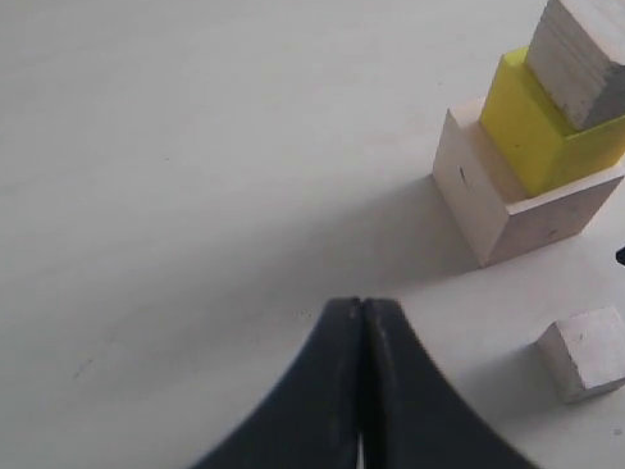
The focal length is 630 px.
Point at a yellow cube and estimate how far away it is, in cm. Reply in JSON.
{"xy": [547, 151], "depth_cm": 32.6}
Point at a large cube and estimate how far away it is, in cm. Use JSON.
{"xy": [505, 224], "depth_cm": 36.5}
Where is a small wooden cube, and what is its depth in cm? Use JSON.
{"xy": [589, 350], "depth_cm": 35.8}
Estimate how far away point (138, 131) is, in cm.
46.7
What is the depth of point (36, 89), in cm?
48.3
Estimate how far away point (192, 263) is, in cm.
41.5
